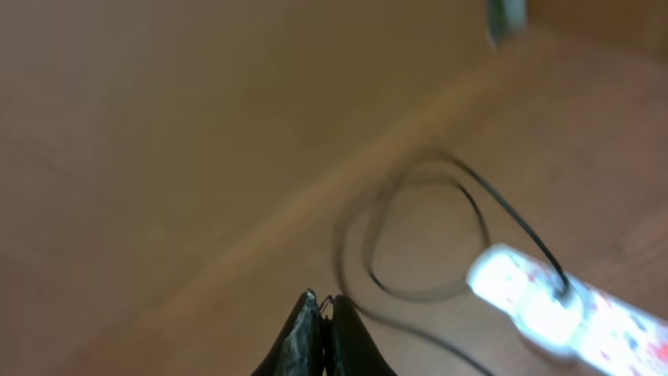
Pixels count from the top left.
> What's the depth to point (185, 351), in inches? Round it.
21 inches
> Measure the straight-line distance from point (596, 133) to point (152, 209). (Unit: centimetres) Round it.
64 centimetres
